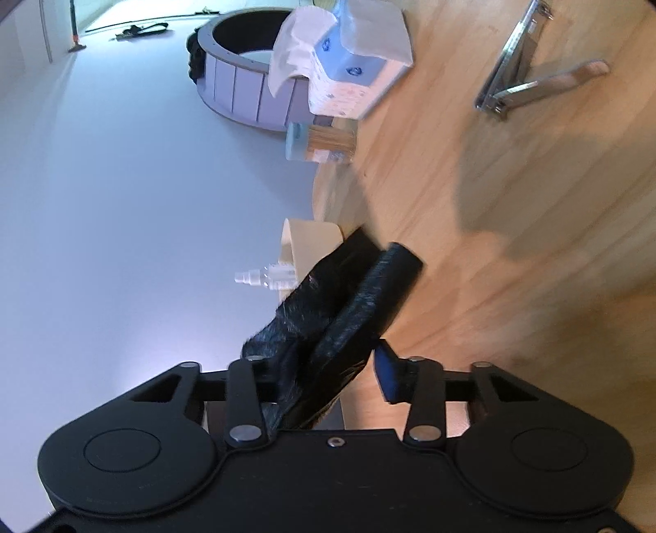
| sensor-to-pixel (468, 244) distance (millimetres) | 163 |
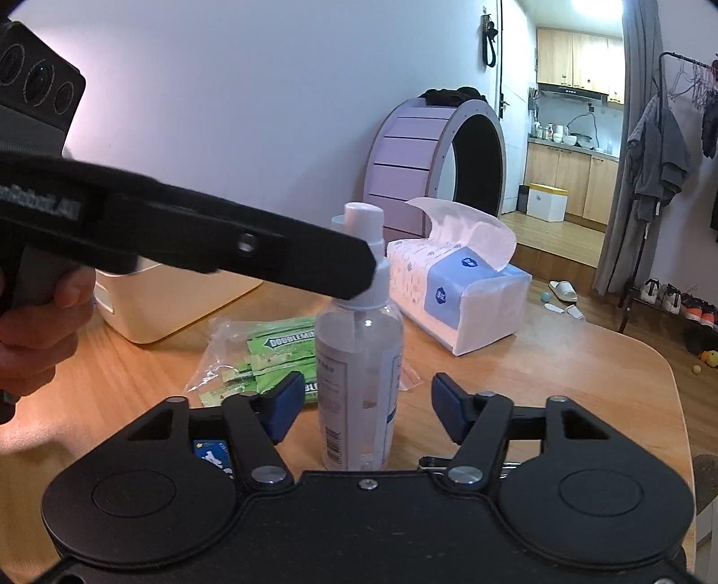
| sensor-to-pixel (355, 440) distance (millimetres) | 131 |
